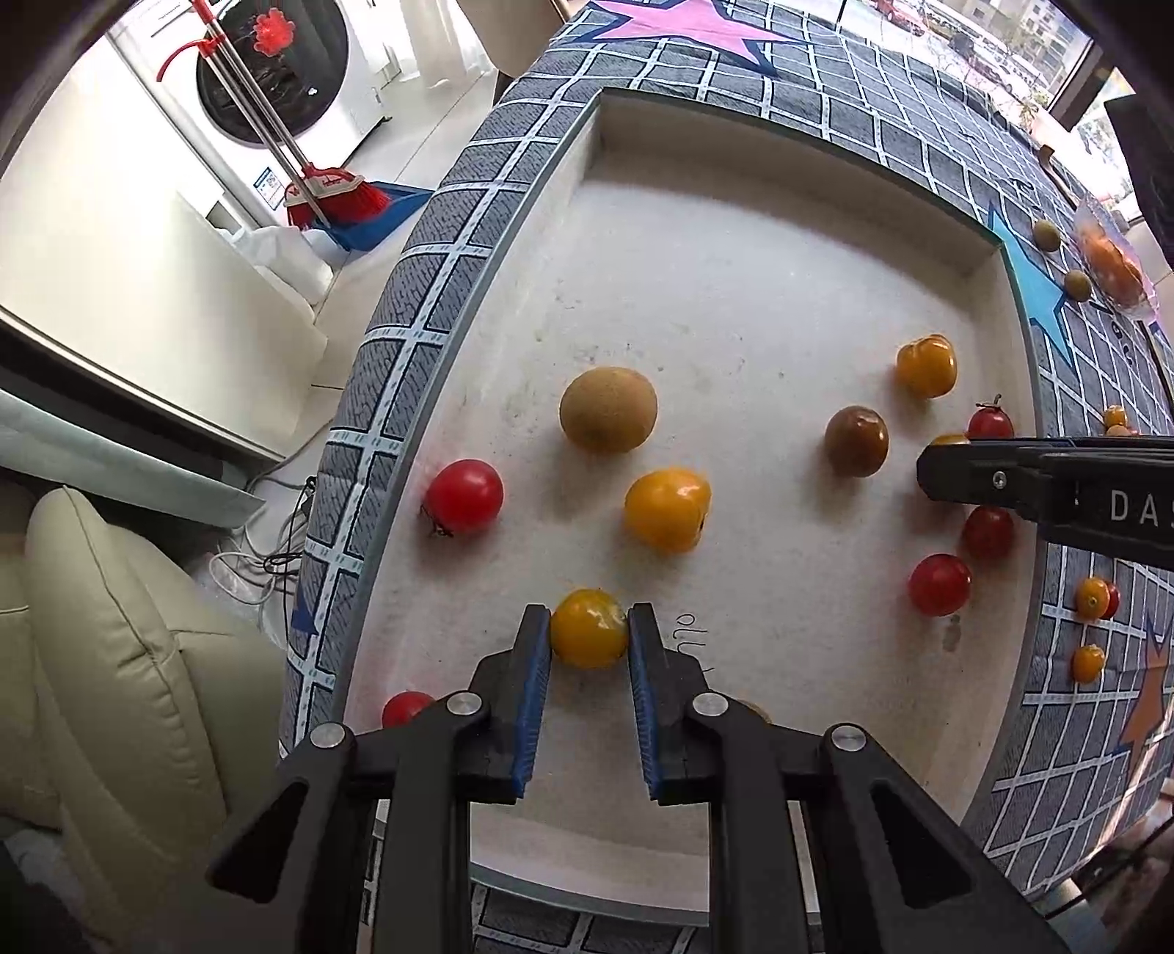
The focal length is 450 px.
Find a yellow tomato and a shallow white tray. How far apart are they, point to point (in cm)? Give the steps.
Yellow tomato: at (666, 505), depth ≈ 11.7 cm
Shallow white tray: at (739, 260), depth ≈ 15.6 cm
Difference in the image plane ≈ 10.5 cm
Depth difference = 15.6 - 11.7 = 3.9 cm
Total distance = sqrt(difference in the image plane^2 + depth difference^2) = sqrt(10.5^2 + 3.9^2) = 11.2 cm
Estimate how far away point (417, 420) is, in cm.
11.2
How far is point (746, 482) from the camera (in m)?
0.139
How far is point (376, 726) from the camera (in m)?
0.122
